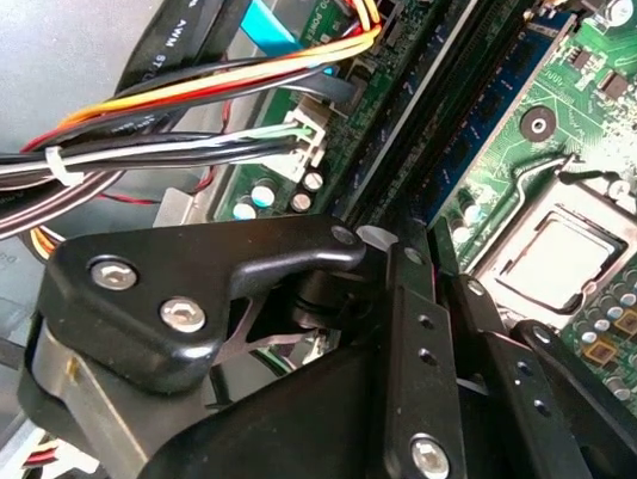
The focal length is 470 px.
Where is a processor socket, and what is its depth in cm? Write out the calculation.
Pixel: (574, 240)
Edge pixels: (504, 309), (611, 200)
Size in pixels = sqrt((611 - 504)**2 + (309 - 200)**2) = 153 px
Actual size ~ 5.7 cm
Distance = focal length * actual size / size in pixels = 470 * 5.7 / 153 = 17.5 cm
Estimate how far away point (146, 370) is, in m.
0.07
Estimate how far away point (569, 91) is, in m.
0.15
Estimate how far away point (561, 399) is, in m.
0.10
